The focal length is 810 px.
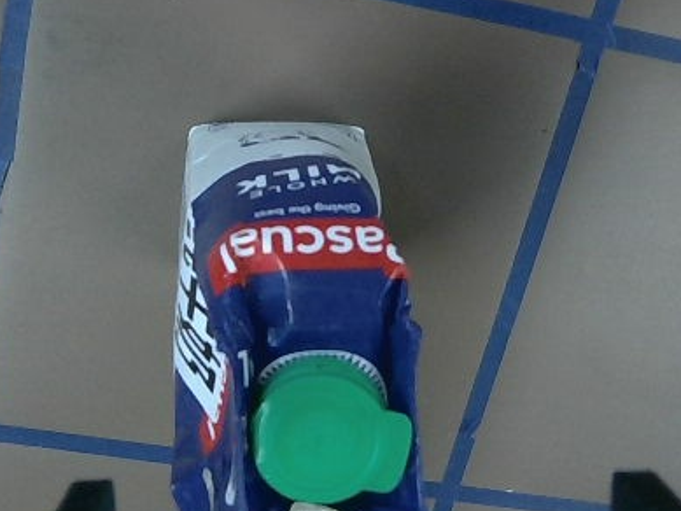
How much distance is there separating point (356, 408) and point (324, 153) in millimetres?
94

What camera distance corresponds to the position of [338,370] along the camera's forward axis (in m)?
0.18

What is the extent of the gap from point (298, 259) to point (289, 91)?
16.5 cm

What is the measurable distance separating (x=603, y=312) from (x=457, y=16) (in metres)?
0.16

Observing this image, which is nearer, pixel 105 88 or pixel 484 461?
pixel 105 88

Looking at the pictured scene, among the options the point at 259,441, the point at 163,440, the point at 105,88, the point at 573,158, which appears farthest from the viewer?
the point at 163,440

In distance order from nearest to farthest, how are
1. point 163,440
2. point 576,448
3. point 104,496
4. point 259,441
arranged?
point 104,496 < point 259,441 < point 163,440 < point 576,448

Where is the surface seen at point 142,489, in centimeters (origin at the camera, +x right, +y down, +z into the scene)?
(-9.8, 11.6, 40.9)

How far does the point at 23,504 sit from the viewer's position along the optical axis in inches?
15.91

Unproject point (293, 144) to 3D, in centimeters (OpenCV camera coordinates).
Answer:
(-1.5, -3.6, 25.9)

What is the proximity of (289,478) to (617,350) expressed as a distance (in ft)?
0.89

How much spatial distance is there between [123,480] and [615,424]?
248mm

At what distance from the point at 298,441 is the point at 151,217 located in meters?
0.20

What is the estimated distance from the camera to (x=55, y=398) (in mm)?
383

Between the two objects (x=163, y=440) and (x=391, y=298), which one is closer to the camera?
(x=391, y=298)

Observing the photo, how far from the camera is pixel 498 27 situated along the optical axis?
0.34 meters

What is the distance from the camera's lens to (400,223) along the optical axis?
368 millimetres

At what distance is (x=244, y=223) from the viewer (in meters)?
0.20

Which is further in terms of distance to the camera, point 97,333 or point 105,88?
point 97,333

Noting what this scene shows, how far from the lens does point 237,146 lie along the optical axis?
0.901 ft

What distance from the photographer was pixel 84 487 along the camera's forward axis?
5.57 inches

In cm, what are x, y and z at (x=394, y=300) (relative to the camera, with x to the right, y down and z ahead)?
(1.2, 1.0, 19.0)

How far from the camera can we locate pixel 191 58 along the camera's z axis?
0.33 metres
